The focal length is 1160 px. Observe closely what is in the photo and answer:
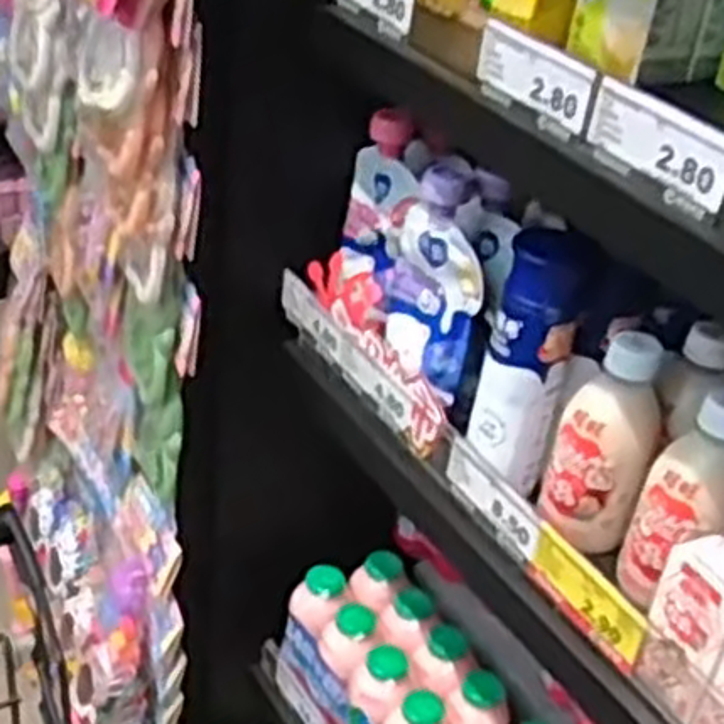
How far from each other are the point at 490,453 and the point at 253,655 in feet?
1.486

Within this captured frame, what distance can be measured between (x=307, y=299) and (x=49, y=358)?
1.351 ft

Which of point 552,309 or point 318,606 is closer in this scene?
point 552,309

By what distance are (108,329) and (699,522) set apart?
21.22 inches

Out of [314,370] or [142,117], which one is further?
[314,370]

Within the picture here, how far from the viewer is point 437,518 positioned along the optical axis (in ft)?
2.470

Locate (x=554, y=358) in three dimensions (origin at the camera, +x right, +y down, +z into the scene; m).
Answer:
(0.114, -0.001, 0.700)

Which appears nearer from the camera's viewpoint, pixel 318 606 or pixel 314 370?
pixel 314 370

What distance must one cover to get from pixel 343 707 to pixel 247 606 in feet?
0.497

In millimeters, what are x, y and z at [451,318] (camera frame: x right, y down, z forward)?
(58, -28, 766)

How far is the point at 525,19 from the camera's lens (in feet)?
2.392

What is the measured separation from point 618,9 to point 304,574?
544 millimetres

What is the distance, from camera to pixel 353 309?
82.5cm

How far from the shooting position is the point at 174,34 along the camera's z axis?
745 mm

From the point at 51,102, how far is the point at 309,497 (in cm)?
39.6

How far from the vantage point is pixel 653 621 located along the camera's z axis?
614mm

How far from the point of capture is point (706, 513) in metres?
0.636

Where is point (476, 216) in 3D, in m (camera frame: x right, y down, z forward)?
(0.074, -0.094, 0.773)

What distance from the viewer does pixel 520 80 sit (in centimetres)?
63.4

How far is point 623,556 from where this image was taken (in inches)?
27.25

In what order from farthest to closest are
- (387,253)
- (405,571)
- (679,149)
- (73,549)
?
(73,549) → (405,571) → (387,253) → (679,149)

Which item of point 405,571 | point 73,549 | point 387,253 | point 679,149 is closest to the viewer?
point 679,149

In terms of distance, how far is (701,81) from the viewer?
28.56 inches
